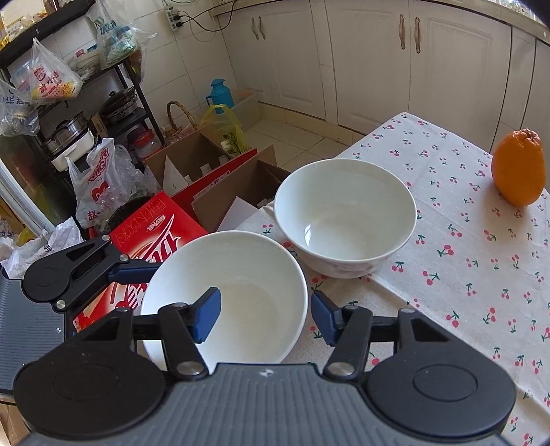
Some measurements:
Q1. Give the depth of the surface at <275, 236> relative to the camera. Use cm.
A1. 24.6 cm

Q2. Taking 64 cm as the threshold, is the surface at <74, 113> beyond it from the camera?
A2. Yes

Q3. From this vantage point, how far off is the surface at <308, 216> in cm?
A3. 23.3 cm

